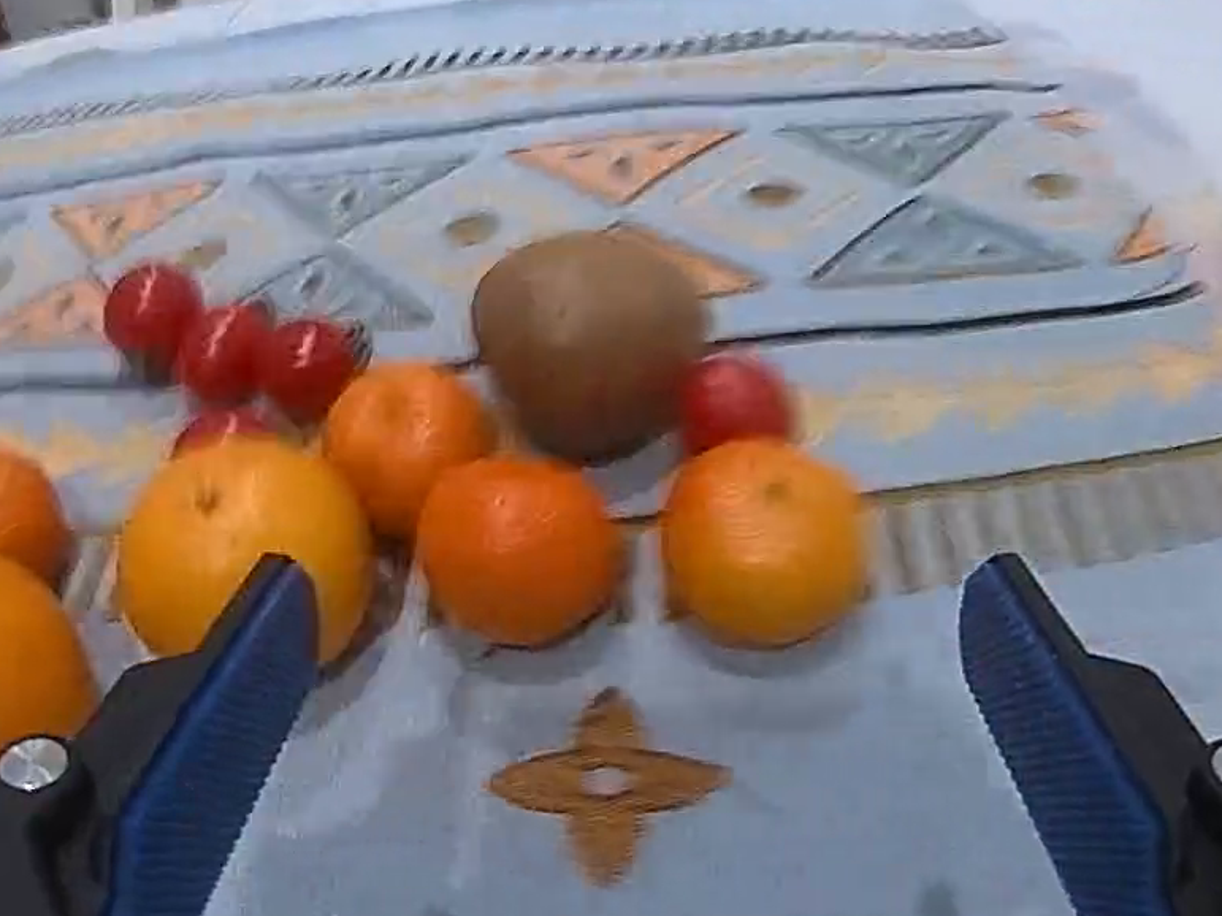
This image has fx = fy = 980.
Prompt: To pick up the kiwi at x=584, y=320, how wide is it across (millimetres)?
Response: 52 mm

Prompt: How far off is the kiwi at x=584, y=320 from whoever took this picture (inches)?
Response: 8.8 in

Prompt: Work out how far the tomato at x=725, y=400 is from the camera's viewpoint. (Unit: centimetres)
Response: 22.0 cm

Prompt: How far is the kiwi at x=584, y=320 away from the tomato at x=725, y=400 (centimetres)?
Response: 3.7 cm

